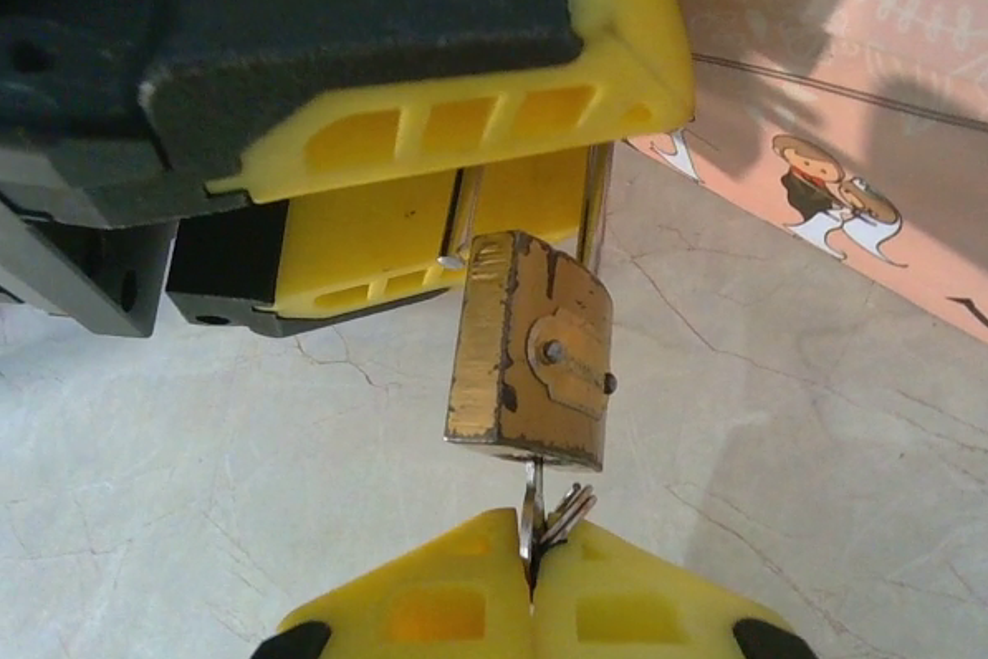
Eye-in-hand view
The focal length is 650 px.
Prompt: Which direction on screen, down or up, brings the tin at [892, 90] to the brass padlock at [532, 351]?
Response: down

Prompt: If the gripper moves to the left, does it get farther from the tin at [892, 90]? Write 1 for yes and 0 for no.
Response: 1

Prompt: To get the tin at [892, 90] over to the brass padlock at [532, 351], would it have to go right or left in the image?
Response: left

